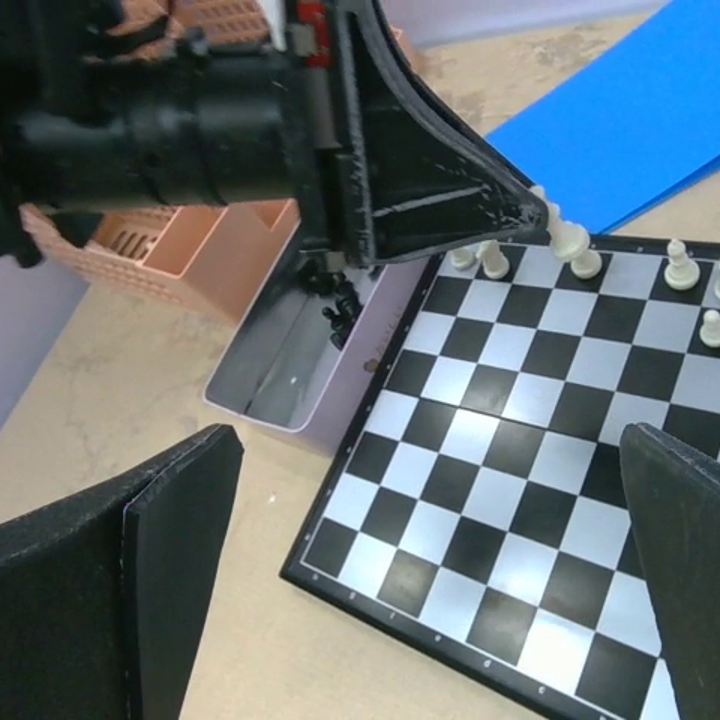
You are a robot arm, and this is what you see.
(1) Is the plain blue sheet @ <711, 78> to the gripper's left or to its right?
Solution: Right, as far as I can tell.
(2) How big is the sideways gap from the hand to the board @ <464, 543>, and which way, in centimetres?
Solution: It comes to 1.8 cm right.
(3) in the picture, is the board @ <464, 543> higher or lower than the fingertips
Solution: The board @ <464, 543> is lower in the picture.
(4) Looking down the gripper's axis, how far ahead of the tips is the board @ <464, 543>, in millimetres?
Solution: Approximately 75 mm.
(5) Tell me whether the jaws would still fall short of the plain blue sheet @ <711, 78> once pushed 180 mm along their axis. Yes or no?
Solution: Yes
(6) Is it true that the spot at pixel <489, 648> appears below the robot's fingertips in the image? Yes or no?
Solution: Yes.
